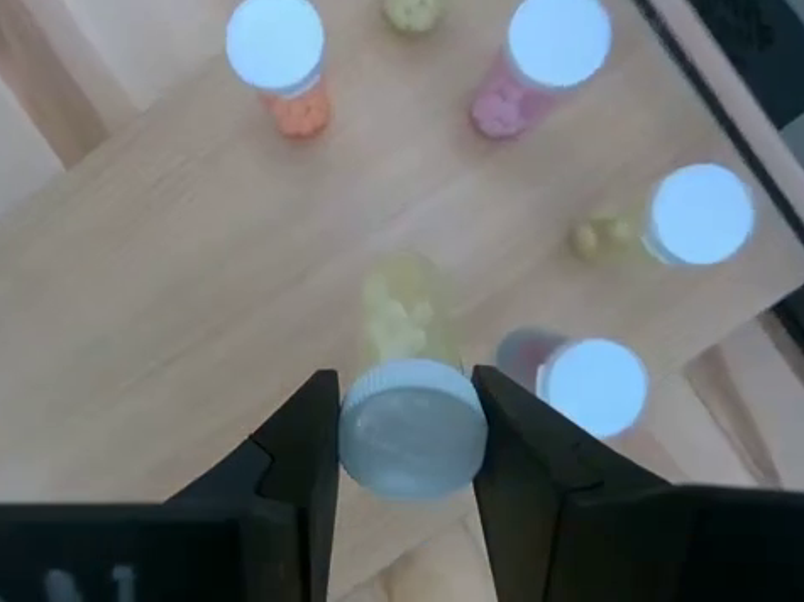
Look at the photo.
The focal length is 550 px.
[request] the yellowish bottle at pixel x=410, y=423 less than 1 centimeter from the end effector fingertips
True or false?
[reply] False
